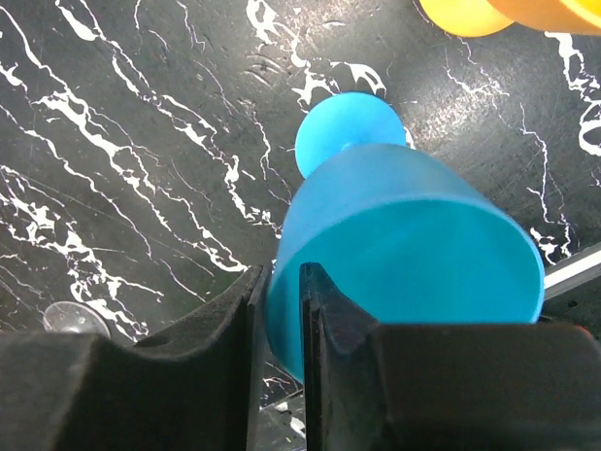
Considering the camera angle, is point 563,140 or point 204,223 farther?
point 204,223

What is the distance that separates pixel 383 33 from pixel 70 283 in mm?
335

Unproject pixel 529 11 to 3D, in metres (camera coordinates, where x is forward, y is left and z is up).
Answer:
(0.104, -0.063, 0.059)

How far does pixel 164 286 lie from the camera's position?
336 millimetres

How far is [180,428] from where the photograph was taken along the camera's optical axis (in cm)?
6.1

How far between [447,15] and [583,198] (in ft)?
0.507

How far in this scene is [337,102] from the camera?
0.250 meters

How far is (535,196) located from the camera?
26.1 centimetres

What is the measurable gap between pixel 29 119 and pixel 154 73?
11.1 cm

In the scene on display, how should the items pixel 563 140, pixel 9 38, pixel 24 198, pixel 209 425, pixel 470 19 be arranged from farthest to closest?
pixel 24 198
pixel 9 38
pixel 563 140
pixel 470 19
pixel 209 425

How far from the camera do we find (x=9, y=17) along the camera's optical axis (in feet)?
0.846

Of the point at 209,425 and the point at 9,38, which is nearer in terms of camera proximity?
the point at 209,425

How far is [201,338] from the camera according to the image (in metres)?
0.074

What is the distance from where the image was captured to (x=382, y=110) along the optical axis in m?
0.248

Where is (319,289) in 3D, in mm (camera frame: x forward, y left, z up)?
(110, -6, -18)

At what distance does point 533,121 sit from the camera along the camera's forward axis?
0.792ft

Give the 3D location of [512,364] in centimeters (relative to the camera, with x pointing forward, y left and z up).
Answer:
(3.2, -1.8, -1.2)

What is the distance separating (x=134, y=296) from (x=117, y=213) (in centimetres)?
8.3

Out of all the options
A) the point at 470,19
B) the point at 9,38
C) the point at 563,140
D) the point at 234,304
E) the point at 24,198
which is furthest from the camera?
the point at 24,198

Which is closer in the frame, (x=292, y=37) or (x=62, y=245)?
(x=292, y=37)

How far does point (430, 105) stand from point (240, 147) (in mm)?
132

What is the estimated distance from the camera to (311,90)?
25.2 centimetres
